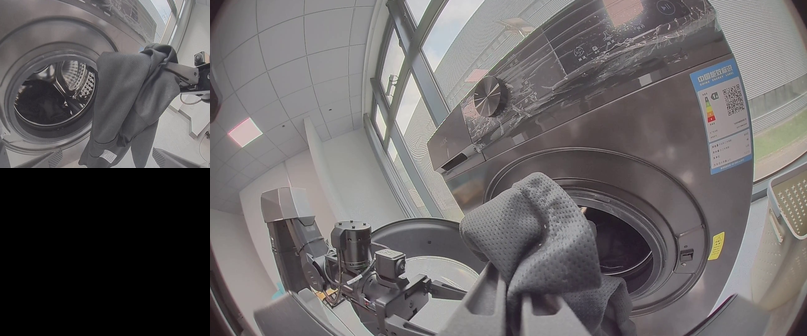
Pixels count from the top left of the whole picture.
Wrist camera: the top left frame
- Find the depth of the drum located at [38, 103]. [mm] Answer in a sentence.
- From the viewpoint of this photo, the drum located at [38, 103] is 389 mm away.
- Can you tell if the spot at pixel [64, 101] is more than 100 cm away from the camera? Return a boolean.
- False
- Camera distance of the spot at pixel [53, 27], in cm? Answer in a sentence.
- The distance between the lens and the spot at pixel [53, 27] is 16.3 cm.
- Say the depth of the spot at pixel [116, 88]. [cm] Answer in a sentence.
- The range from the camera to the spot at pixel [116, 88] is 12.6 cm.
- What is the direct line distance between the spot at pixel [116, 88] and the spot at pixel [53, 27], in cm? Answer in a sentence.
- The spot at pixel [116, 88] and the spot at pixel [53, 27] are 16.8 cm apart.
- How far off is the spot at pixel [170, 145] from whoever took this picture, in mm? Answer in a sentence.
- The distance between the lens and the spot at pixel [170, 145] is 877 mm.
